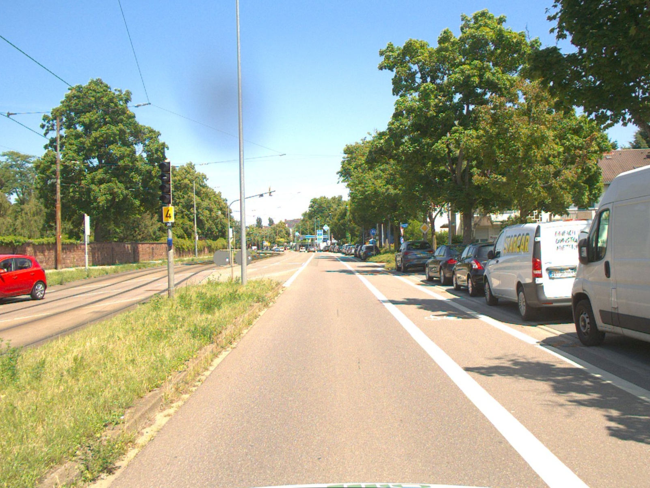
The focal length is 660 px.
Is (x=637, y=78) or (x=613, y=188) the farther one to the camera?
(x=637, y=78)

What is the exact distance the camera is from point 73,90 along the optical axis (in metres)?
63.9

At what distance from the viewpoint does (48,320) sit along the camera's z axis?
595 inches

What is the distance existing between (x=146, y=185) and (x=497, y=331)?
57.8 meters

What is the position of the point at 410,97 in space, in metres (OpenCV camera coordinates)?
(4.15, -6.72, 31.49)

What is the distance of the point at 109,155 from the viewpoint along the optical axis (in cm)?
5813

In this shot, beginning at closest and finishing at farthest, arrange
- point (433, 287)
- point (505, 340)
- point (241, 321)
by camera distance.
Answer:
point (505, 340) < point (241, 321) < point (433, 287)

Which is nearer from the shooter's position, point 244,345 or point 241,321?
point 244,345

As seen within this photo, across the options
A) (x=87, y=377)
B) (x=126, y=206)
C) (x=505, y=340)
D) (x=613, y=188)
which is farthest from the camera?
(x=126, y=206)

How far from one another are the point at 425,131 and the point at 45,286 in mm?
20792

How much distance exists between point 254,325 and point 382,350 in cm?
359

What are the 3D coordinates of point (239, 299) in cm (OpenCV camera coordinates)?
(-194, 121, 1496)

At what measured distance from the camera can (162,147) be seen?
62574 millimetres

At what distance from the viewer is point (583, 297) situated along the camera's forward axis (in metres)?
10.4

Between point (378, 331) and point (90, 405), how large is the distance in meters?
6.61

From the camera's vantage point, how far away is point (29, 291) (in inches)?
850

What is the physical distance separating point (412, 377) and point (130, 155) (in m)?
54.1

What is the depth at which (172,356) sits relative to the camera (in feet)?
25.2

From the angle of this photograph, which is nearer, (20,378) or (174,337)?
(20,378)

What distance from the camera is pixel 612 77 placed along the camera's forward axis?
13.2 metres

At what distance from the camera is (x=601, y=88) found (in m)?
13.3

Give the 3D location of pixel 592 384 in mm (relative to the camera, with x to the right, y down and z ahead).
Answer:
(2928, 1463, 7103)

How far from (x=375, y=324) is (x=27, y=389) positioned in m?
7.00
